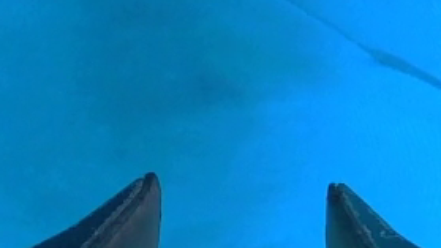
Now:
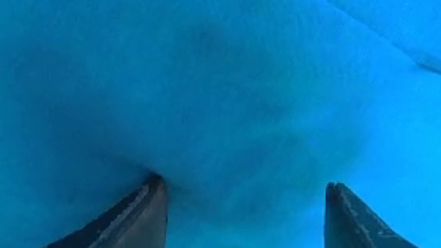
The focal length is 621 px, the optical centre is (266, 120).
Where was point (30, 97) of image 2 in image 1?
[103, 79]
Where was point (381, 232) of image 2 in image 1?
on the gripper
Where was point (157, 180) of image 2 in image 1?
on the gripper
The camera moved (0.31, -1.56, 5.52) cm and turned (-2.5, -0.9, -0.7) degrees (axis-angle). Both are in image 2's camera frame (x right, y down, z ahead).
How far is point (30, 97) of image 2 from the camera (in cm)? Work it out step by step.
In image 1: (103, 79)
Lens distortion: small
Without the rotation = (103, 79) rotated by (2.5, 0.9, 0.7) degrees = (113, 50)
Shift in x = 113 - 30 = 83 px
Pixels from centre = 113 - 266 = -153 px
Depth = (focal length · move right - pixels from centre · move ahead) / shift = (621 · 0.31 - (-153) · 5.52) / 83 = (192.51 - (-844.56)) / 83 = 1037.07 / 83 = 12.5 cm
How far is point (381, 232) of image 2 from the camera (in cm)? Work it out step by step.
In image 1: it moves with the camera, so can't triangulate
Estimated depth ≈ 10.9 cm
